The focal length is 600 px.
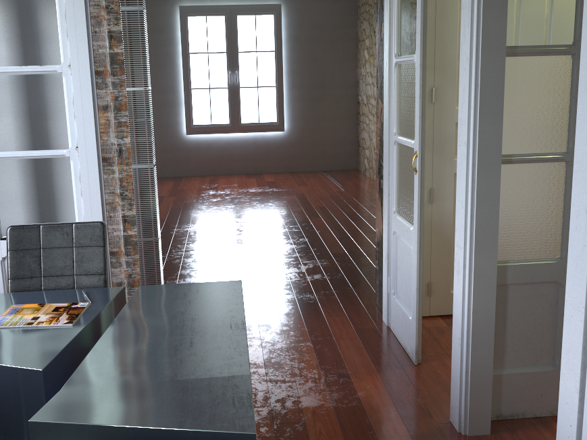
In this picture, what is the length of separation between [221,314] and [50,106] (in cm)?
186

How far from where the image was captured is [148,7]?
9.03 meters

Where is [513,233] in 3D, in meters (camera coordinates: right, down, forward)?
(0.92, 0.05, 2.54)

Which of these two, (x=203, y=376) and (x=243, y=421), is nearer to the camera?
(x=243, y=421)

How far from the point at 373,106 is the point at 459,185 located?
6.49 meters

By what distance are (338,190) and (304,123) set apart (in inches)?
78.9

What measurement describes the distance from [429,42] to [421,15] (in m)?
0.67

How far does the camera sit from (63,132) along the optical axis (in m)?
3.38

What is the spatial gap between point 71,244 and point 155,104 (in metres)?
7.15

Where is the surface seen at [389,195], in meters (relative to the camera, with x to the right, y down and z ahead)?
(0.57, -0.15, 3.54)

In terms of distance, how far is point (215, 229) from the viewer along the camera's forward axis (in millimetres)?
6185

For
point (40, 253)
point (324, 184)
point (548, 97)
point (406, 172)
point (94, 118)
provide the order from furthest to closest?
point (324, 184) → point (406, 172) → point (94, 118) → point (40, 253) → point (548, 97)

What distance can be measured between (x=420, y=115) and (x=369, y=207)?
4.17 meters

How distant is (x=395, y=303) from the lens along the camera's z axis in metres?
3.54

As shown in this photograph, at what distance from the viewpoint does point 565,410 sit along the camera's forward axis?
177 cm

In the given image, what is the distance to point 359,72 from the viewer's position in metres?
9.49

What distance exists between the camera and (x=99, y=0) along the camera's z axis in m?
2.91

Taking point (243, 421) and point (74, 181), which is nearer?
point (243, 421)

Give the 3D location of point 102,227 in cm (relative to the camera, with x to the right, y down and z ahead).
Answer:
(-84, 3, 261)

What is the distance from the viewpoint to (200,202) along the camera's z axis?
299 inches

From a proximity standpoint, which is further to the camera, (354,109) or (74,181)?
(354,109)

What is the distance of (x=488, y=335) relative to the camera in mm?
2515

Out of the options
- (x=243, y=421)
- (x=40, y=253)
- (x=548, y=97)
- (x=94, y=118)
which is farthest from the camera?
(x=94, y=118)
